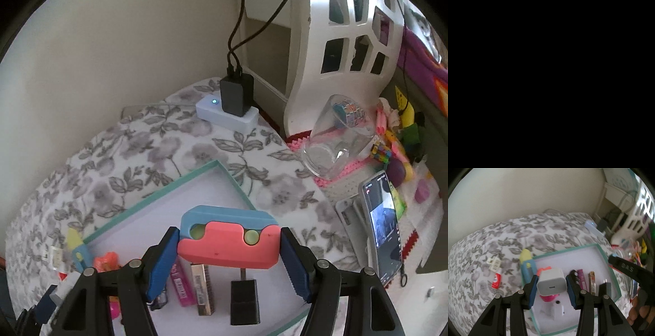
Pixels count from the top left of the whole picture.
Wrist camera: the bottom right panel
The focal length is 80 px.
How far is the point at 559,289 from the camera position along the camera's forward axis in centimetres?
10.0

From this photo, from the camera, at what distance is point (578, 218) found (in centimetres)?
40.0

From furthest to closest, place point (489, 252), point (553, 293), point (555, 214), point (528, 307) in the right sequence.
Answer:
point (555, 214) → point (489, 252) → point (553, 293) → point (528, 307)

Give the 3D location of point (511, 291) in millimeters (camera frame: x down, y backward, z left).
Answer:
(108, -207, 124)

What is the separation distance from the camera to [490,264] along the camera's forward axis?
20.4cm

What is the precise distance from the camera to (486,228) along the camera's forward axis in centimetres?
35.1

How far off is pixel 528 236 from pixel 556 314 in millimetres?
300

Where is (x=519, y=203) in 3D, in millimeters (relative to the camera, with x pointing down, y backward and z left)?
(-297, -346, 176)

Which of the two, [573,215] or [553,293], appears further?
[573,215]

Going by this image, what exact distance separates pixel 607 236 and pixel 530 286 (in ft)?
1.716

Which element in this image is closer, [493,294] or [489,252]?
[493,294]

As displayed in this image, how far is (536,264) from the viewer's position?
0.253 m

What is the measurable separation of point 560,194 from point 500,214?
37.2 centimetres

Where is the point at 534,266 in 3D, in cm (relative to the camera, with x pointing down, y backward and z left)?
(2.7, -21.7, 4.6)

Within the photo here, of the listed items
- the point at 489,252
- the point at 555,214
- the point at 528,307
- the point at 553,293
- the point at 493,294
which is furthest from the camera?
the point at 555,214

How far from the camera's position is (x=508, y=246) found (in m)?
0.286

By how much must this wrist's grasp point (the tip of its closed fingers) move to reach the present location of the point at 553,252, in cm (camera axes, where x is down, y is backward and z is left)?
(-4.8, -11.6, -0.7)

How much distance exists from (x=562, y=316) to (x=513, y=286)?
6.83 inches

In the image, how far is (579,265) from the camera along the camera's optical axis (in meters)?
0.258

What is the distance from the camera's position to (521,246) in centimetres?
28.8

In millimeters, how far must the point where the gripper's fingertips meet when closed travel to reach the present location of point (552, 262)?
128

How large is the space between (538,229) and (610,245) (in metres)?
0.363

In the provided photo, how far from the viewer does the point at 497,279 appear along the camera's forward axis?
0.673 ft

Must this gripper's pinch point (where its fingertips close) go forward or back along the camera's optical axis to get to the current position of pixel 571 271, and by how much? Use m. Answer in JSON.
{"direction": "forward", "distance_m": 0.090}

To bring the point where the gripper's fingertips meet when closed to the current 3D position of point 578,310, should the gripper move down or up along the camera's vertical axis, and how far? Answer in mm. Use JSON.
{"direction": "down", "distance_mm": 123}

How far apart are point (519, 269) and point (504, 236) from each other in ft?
0.609

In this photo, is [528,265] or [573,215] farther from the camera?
[573,215]
